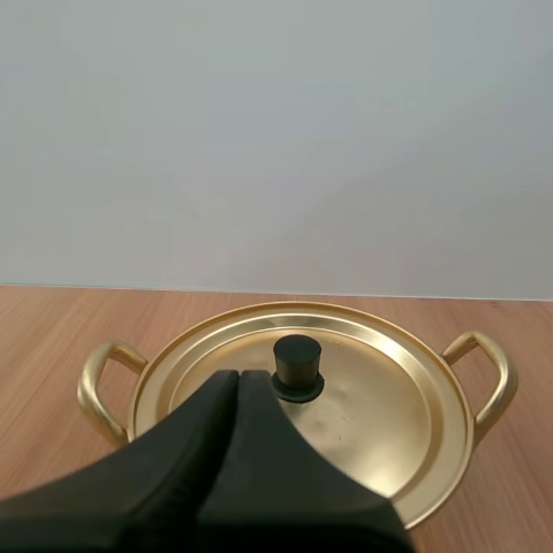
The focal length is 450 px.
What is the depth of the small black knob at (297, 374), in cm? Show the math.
Physical size ~ 3.3 cm
Edges: (297, 334), (297, 402)
Apparent size = 402 - 334 = 68 px
Depth = focal length * physical size / apparent size = 450 * 3.3 / 68 = 21.8 cm
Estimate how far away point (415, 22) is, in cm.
33.0
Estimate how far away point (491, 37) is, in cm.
33.5
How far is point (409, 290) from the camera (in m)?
0.446
